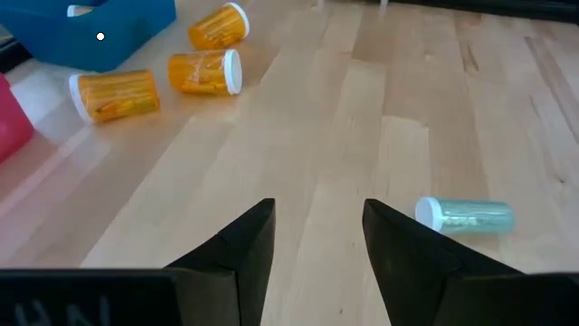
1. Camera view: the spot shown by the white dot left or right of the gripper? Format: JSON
{"answer": "left"}
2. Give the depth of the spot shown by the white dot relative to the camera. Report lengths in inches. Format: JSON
{"answer_in": 12}
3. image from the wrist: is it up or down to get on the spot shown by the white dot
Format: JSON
{"answer": "up"}
